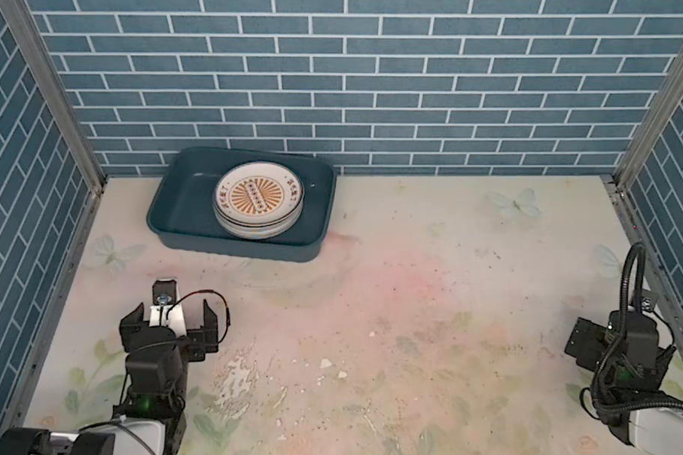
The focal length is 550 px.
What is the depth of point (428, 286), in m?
1.065
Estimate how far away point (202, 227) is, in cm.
113.5
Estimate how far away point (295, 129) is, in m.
1.188
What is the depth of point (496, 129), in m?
1.183
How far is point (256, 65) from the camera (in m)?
1.069
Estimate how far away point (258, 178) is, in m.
1.171
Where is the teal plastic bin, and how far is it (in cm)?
(184, 222), 116.3 cm
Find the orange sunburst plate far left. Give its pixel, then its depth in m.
(255, 200), 1.130 m
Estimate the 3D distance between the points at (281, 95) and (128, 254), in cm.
44.6
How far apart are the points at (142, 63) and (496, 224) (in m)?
0.781
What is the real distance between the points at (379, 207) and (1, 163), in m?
0.711
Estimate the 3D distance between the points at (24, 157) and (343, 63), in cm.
61.0
